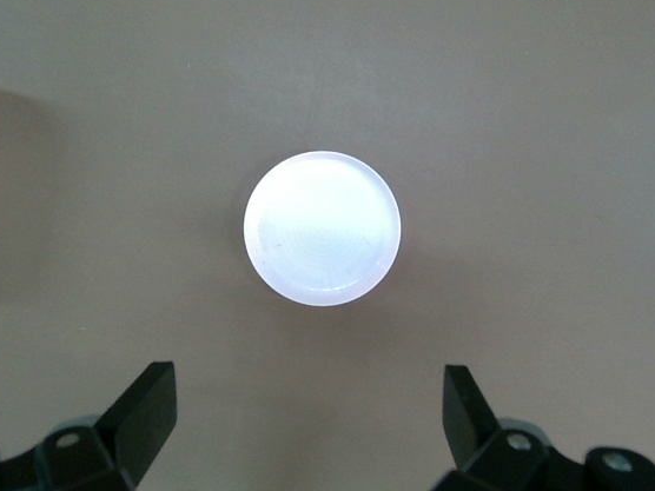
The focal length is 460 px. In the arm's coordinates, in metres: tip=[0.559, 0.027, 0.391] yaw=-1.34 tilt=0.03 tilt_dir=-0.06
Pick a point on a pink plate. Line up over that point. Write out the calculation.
Pink plate: pixel (321, 229)
Spot straight below the gripper: (330, 230)
Offset right in the picture ≈ -0.011 m
Offset up in the picture ≈ 0.003 m
Picture right, in the arm's axes = (cos(yaw), sin(yaw)) = (cos(-1.34), sin(-1.34)) = (0.229, -0.973)
Picture up, in the arm's axes = (-sin(yaw), cos(yaw)) = (0.973, 0.229)
Move = offset right × picture right + offset up × picture up = -0.011 × (0.229, -0.973) + 0.003 × (0.973, 0.229) = (0.000, 0.011) m
Target = tip + move = (0.559, 0.027) + (0.000, 0.011) = (0.559, 0.038) m
Distance to move = √(0.000² + 0.011²) = 0.011 m
Lined up before the move (within 0.02 m)? 0.011 < 0.02, so yes
